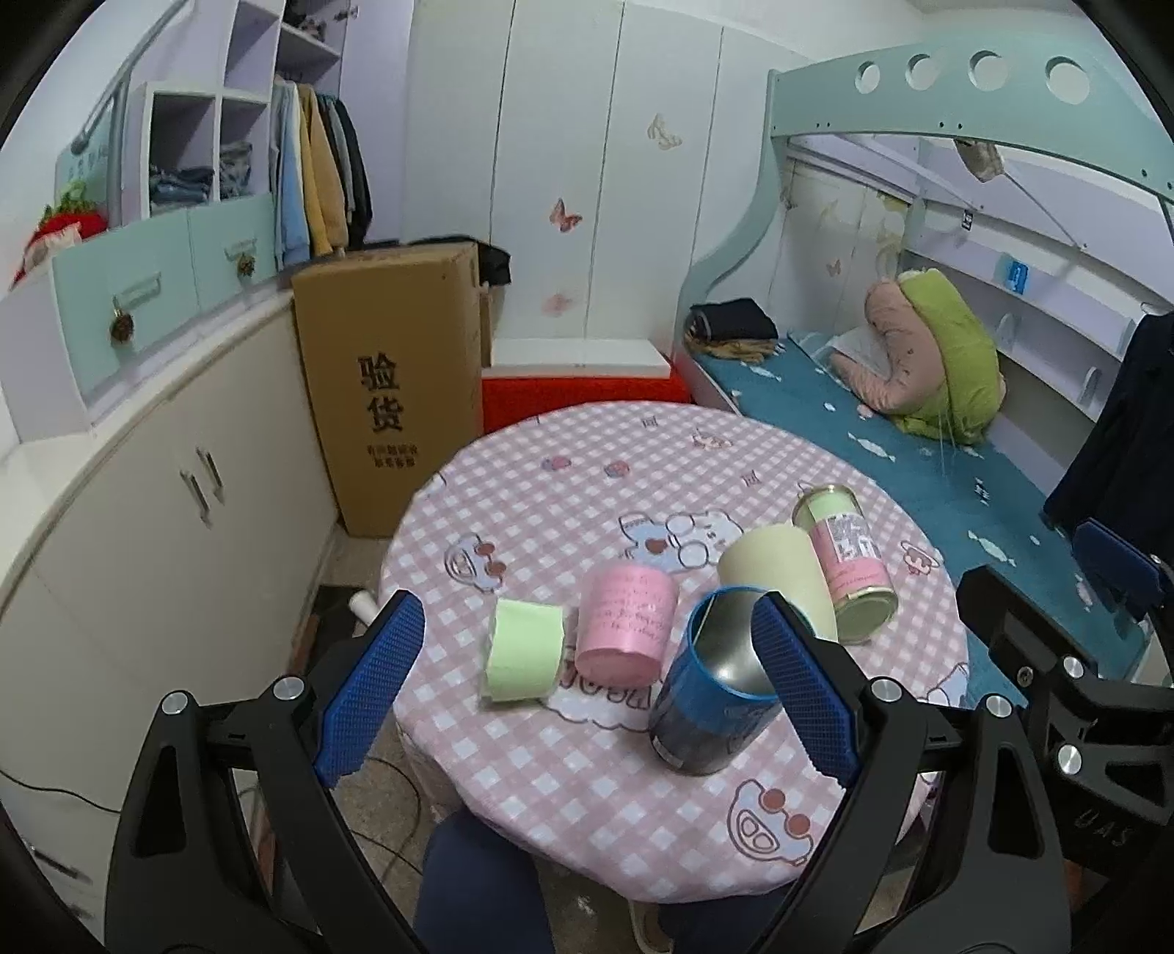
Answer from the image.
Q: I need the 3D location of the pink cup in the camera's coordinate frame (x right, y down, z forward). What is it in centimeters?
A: [2.6, 8.0, 27.1]
